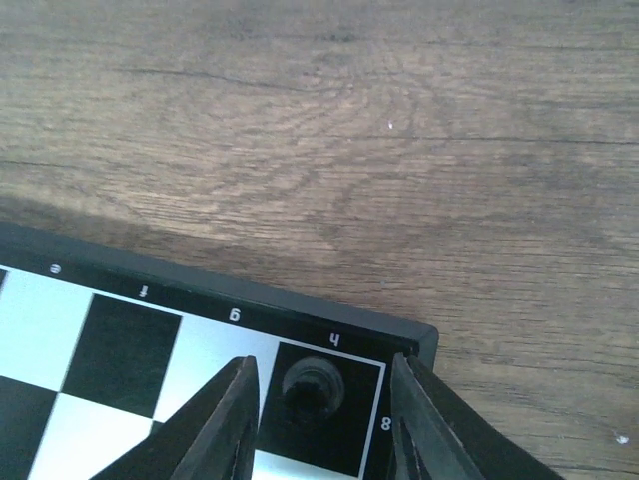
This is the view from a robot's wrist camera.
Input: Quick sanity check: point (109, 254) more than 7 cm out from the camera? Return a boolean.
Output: True
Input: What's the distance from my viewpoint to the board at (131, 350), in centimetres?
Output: It's 12.1 cm away.
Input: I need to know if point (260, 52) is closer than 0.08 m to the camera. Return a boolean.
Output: False
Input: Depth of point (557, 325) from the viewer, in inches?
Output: Somewhere near 5.1 in.
